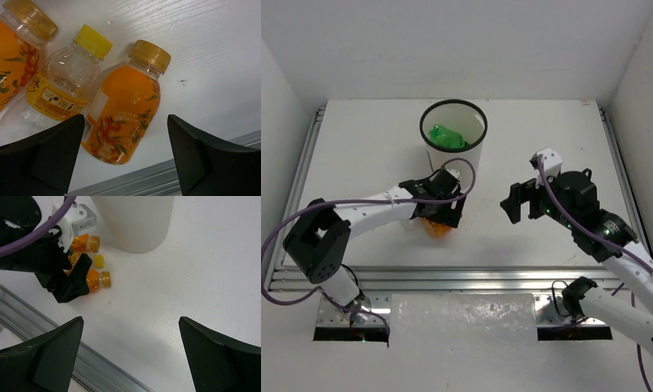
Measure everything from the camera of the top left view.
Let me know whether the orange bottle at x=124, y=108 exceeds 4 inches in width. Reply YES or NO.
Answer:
NO
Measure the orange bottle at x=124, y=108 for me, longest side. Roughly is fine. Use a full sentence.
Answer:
The longest side of the orange bottle at x=124, y=108 is approximately 4 inches.
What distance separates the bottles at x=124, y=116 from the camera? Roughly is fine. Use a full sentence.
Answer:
From the lens, the bottles at x=124, y=116 is about 5 inches away.
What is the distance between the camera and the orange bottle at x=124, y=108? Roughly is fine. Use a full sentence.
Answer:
The distance between the lens and the orange bottle at x=124, y=108 is 5 inches.
